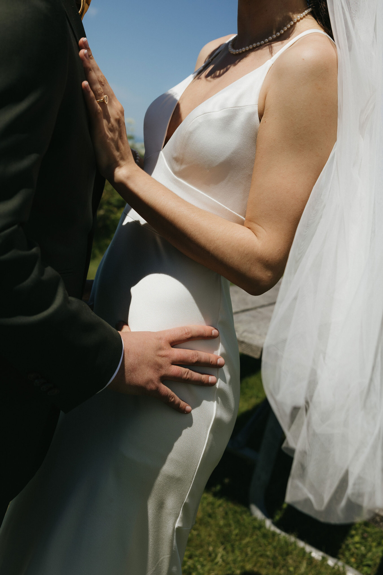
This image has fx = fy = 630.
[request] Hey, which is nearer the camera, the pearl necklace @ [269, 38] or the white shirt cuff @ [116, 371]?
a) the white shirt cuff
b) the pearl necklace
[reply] a
